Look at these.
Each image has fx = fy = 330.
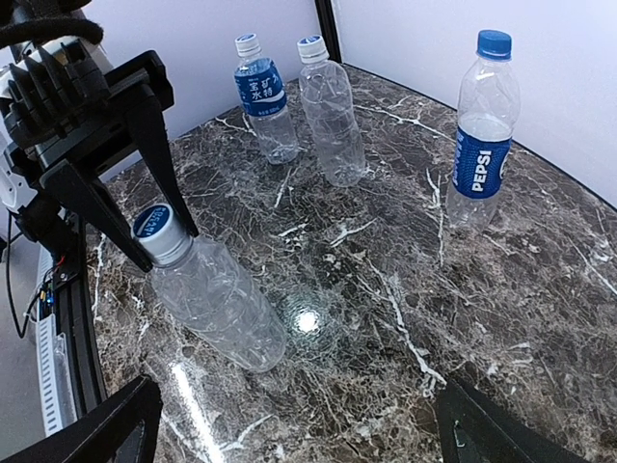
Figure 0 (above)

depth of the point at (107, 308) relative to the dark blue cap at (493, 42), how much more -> Approx. 0.211 m.
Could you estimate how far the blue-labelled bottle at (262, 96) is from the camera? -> Approx. 0.432 m.
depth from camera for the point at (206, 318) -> Approx. 0.209 m.
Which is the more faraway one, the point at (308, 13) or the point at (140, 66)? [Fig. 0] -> The point at (308, 13).
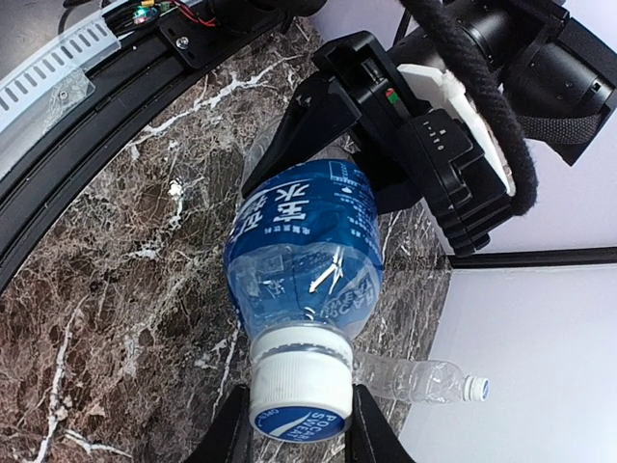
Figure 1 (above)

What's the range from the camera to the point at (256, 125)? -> Approx. 0.377 m.
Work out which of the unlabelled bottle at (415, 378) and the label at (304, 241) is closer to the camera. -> The label.
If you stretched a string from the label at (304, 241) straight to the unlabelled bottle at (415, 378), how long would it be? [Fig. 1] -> Approx. 0.351 m.
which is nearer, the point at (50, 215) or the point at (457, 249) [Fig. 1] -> The point at (457, 249).
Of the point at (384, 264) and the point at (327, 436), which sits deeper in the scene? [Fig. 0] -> The point at (384, 264).
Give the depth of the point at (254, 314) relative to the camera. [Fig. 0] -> Approx. 0.240 m.
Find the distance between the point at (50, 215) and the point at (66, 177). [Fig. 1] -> Approx. 0.034 m.
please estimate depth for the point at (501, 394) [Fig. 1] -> Approx. 0.538 m.
